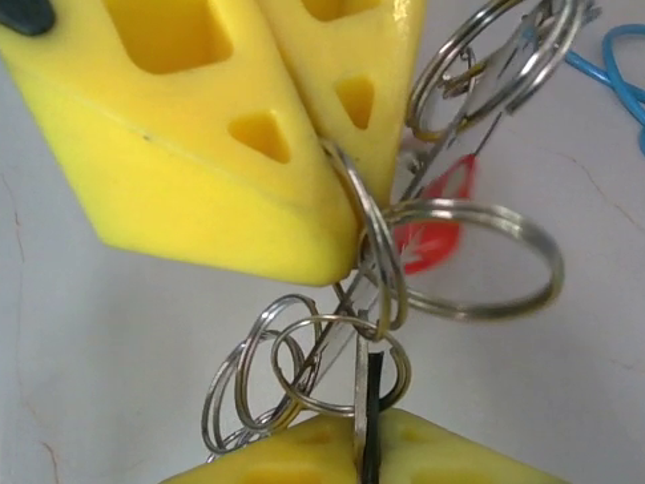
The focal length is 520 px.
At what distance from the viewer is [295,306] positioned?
269mm

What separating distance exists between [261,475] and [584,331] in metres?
0.26

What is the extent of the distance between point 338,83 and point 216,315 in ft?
0.71

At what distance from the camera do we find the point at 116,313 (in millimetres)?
258

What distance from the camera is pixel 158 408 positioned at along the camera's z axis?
23.4 cm

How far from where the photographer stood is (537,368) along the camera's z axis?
265 millimetres

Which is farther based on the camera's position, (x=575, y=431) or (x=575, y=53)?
(x=575, y=53)

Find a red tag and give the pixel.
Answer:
(432, 240)

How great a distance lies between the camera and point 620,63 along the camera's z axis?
44.8 cm

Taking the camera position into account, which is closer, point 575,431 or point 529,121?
point 575,431

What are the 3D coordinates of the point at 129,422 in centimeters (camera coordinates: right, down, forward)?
(-8.3, 7.8, 22.9)

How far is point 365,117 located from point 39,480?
0.722ft

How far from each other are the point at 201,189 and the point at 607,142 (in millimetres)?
403

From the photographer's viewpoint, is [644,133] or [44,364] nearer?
[44,364]

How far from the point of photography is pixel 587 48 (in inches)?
17.85

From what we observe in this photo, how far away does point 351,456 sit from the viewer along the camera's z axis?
0.238 feet

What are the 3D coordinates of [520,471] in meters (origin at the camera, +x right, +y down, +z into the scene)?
(0.026, 0.030, 0.067)

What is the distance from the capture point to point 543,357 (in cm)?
26.9
